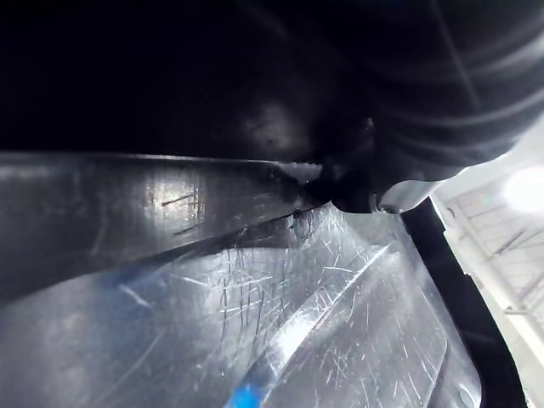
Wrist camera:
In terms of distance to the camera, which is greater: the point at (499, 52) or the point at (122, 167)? point at (122, 167)
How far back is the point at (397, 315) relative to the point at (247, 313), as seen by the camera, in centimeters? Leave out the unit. 6.2
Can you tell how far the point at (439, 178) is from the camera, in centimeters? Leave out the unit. 7.3
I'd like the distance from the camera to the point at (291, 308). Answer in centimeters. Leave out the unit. 9.5
